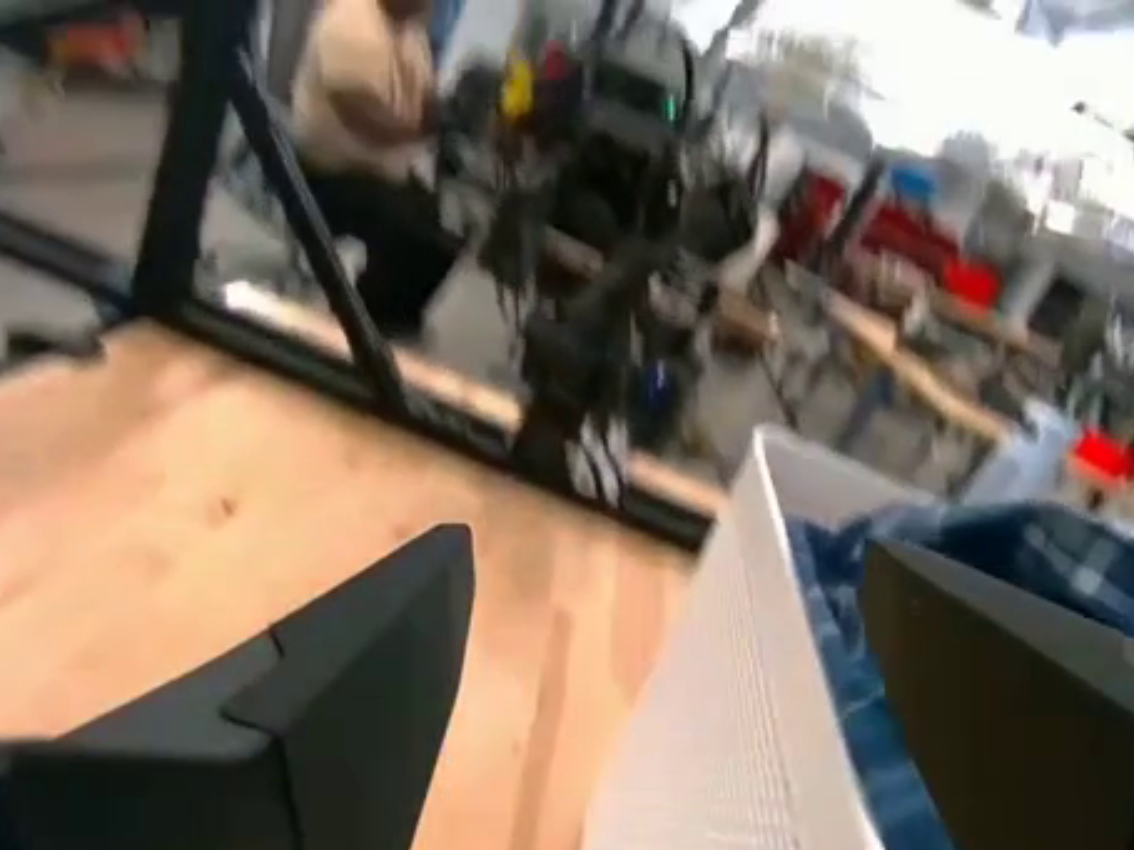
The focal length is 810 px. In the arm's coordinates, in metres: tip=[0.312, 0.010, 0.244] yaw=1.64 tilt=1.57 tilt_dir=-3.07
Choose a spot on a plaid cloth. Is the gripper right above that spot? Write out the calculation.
Plaid cloth: at (1120, 577)
Going straight down, the gripper lands: below the picture
Offset right in the picture ≈ 0.141 m
Offset up in the picture ≈ 0.089 m
Picture right, in the arm's axes = (cos(yaw), sin(yaw)) = (cos(1.64), sin(1.64)) = (-0.069, 0.998)
Picture up, in the arm's axes = (-sin(yaw), cos(yaw)) = (-0.998, -0.069)
Move = offset right × picture right + offset up × picture up = 0.141 × (-0.069, 0.998) + 0.089 × (-0.998, -0.069) = (-0.099, 0.135) m
New position = tip + move = (0.312, 0.010) + (-0.099, 0.135) = (0.213, 0.145) m
Distance to move = √((-0.099)² + 0.135²) = 0.167 m
Lined up (within 0.02 m)? 0.167 ≥ 0.02, so no
